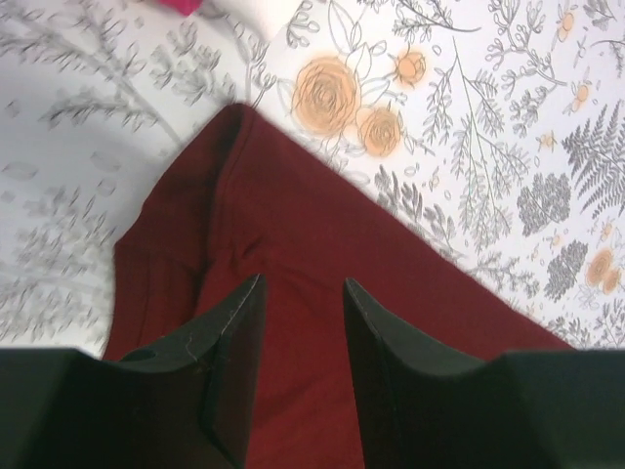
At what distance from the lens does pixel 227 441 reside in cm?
8.3

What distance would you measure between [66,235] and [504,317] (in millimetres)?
334

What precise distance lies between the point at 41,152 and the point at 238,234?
92mm

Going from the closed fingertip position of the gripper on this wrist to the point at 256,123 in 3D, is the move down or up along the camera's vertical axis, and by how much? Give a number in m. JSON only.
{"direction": "up", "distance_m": 0.073}

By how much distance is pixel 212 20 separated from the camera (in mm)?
165

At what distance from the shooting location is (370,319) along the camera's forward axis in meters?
0.098

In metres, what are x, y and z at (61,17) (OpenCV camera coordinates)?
(-0.092, -0.084, 0.143)

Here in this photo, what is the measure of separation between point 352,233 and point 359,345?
0.446 feet

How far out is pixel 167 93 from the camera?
16.7 cm

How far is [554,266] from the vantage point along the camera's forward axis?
34.7 cm

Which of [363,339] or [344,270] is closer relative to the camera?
[363,339]

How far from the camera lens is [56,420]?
0.106 feet

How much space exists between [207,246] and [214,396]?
0.416 feet

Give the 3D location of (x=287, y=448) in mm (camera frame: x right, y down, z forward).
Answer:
(-12, 150, 271)

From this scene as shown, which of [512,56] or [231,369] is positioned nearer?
[231,369]

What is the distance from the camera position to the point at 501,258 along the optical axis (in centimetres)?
30.9

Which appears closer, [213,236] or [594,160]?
[213,236]

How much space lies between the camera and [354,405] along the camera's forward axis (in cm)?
28.5

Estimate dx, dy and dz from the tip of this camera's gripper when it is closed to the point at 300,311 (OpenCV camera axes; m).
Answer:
(-0.001, 0.026, 0.084)

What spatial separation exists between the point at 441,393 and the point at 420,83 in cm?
21.3

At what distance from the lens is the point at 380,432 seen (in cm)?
7.5

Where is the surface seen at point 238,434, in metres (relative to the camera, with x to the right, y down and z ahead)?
(-0.017, 0.050, 0.097)

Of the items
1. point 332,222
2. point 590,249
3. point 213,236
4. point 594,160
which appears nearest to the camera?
point 213,236

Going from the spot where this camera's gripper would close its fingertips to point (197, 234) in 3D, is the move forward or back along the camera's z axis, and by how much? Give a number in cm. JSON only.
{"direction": "forward", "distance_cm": 3.9}

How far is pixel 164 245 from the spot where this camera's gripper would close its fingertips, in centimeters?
7.6

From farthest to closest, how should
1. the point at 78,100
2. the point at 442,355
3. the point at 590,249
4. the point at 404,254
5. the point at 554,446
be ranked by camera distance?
the point at 590,249 > the point at 404,254 > the point at 78,100 > the point at 442,355 > the point at 554,446

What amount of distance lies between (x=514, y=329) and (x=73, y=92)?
1.223 ft
